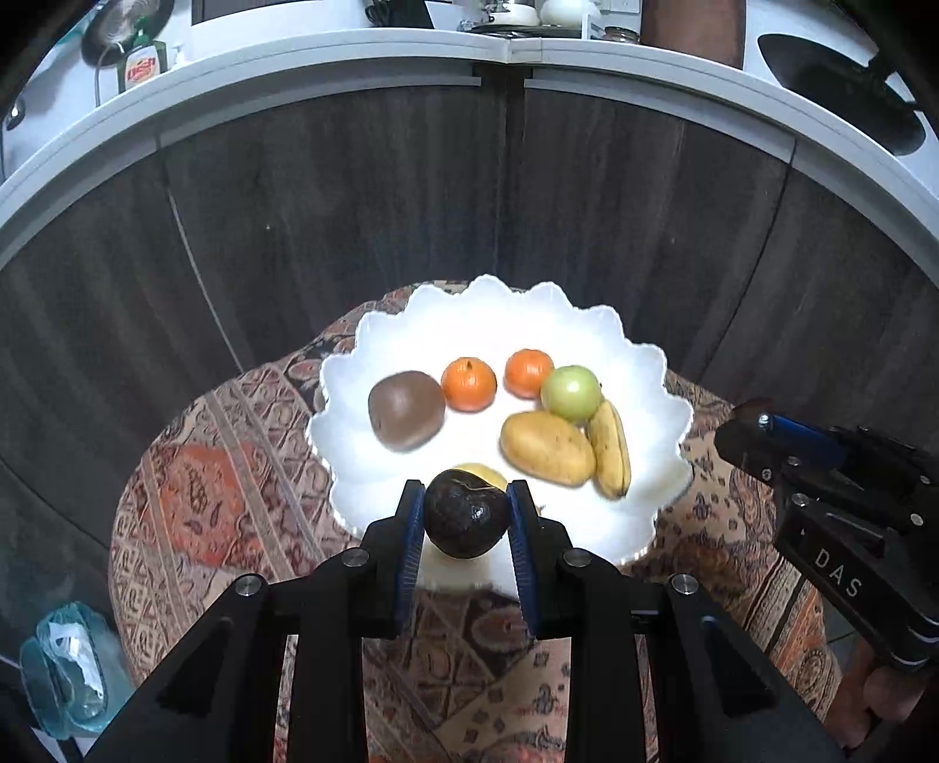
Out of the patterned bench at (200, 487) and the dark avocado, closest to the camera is the dark avocado.
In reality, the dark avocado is 29 mm wide.
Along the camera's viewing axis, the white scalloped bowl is 290 mm out.
